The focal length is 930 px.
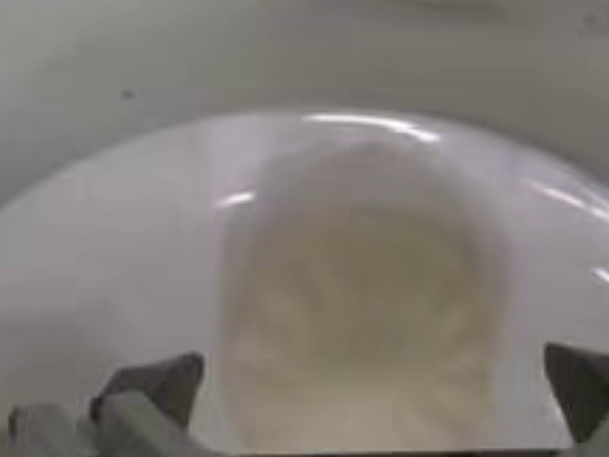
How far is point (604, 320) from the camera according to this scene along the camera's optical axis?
0.280m

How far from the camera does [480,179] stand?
278mm

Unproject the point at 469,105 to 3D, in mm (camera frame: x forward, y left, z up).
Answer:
(296, -53, 40)

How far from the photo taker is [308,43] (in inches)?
11.76

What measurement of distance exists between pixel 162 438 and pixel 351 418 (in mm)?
117

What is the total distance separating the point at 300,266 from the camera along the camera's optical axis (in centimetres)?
27.8

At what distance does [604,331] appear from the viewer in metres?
0.280

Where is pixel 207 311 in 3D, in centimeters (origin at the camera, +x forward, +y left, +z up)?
(27.9, 2.8, -2.4)

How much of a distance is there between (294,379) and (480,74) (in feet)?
0.372

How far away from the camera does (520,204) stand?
0.917 ft

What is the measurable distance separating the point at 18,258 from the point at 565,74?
0.179 metres

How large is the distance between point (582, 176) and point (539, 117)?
1.13 inches

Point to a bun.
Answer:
(362, 314)

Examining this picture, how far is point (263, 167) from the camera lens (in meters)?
0.274

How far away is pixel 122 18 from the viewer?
0.979ft
